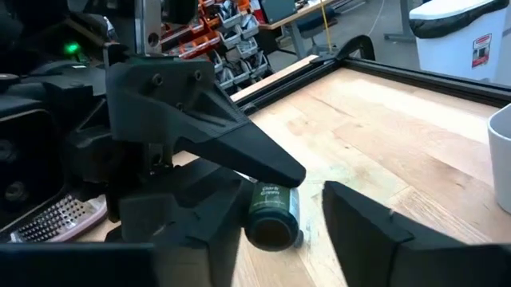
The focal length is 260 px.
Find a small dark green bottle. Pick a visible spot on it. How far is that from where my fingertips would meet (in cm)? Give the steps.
Where the fingertips would meet: pixel (282, 190), depth: about 10.9 cm
Small dark green bottle: pixel (271, 214), depth: about 8.2 cm
Forward = object depth - fingertip depth = 8.2 - 10.9 = -2.7 cm
Right of the fingertips: about -0.6 cm
Down from the fingertips: about 0.3 cm
Distance = sqrt(forward^2 + right^2 + down^2) = sqrt((-2.7)^2 + (-0.6)^2 + 0.3^2) = 2.8 cm
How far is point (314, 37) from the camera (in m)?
2.846
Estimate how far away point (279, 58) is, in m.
3.220
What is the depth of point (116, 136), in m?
0.100
